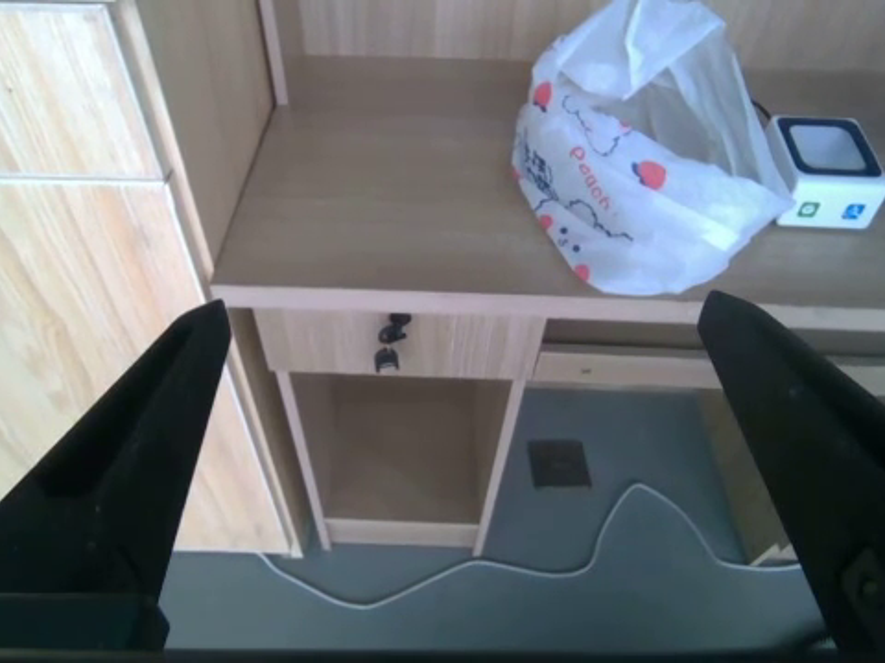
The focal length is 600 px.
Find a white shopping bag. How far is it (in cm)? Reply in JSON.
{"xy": [646, 172], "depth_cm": 48.4}
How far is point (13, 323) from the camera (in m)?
0.561
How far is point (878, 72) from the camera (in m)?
0.763
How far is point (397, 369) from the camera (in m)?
0.580
